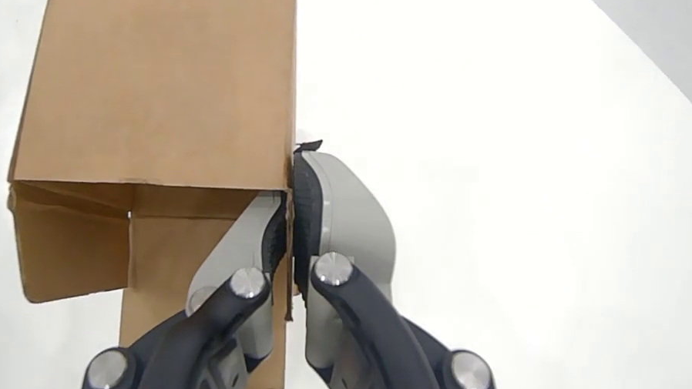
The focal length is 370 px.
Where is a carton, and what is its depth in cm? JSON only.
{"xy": [158, 110], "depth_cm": 10.7}
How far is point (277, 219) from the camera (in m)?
0.107
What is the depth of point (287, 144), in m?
0.109
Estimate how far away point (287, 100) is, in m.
0.111
